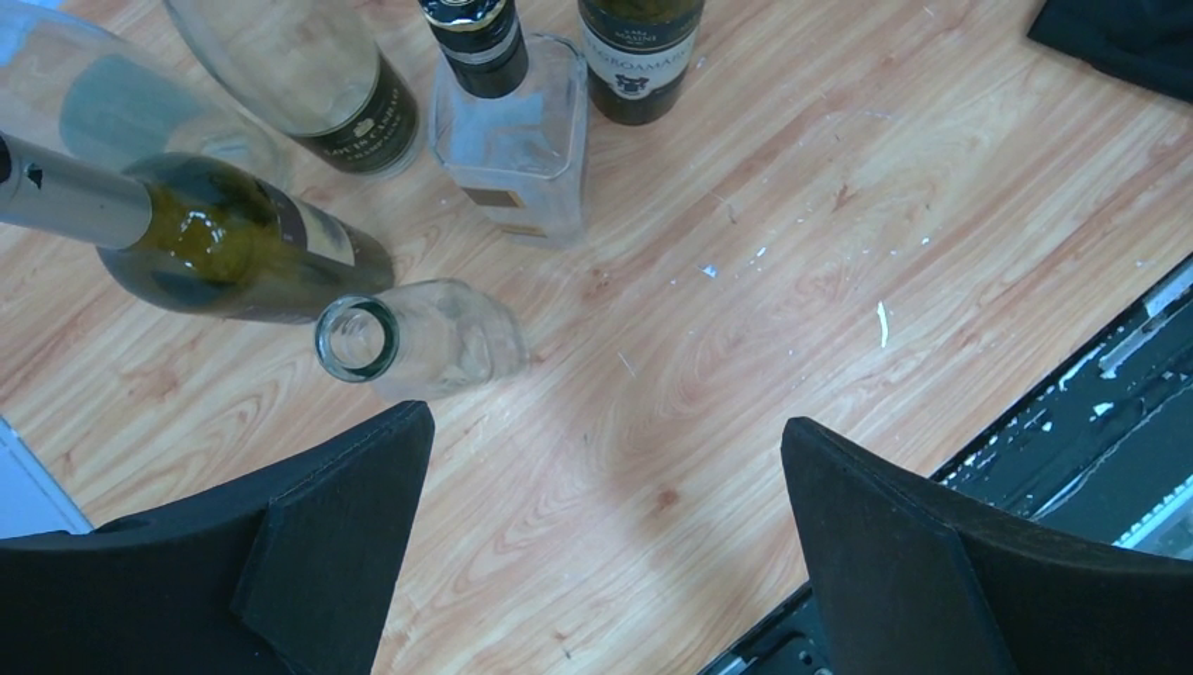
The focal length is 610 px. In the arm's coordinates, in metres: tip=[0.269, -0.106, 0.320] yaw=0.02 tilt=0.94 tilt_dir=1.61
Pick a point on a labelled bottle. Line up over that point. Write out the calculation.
Labelled bottle: pixel (217, 246)
Where the gripper would land: (615, 395)
Gap right in the picture ≈ -0.174 m
Gap up in the picture ≈ 0.063 m
Picture right, in the arm's axes = (cos(yaw), sin(yaw)) = (cos(0.02), sin(0.02)) = (1.000, 0.020)
Picture up, in the arm's axes = (-sin(yaw), cos(yaw)) = (-0.020, 1.000)
Move = gap right × picture right + gap up × picture up = -0.174 × (1.000, 0.020) + 0.063 × (-0.020, 1.000) = (-0.175, 0.060) m
Goal = tip + move = (0.269, -0.106) + (-0.175, 0.060) = (0.094, -0.046) m
Distance to move = √((-0.175)² + 0.060²) = 0.185 m
Lined up already (within 0.02 m)? 0.185 ≥ 0.02, so no
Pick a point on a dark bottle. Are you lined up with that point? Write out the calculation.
Dark bottle: pixel (639, 31)
Where the gripper would land: (615, 395)
Gap right in the picture ≈ 0.010 m
Gap up in the picture ≈ 0.195 m
Picture right, in the arm's axes = (cos(yaw), sin(yaw)) = (cos(0.02), sin(0.02)) = (1.000, 0.020)
Picture up, in the arm's axes = (-sin(yaw), cos(yaw)) = (-0.020, 1.000)
Move = gap right × picture right + gap up × picture up = 0.010 × (1.000, 0.020) + 0.195 × (-0.020, 1.000) = (0.006, 0.195) m
Goal = tip + move = (0.269, -0.106) + (0.006, 0.195) = (0.275, 0.089) m
Distance to move = √(0.006² + 0.195²) = 0.195 m
Lined up (within 0.02 m)? 0.195 ≥ 0.02, so no
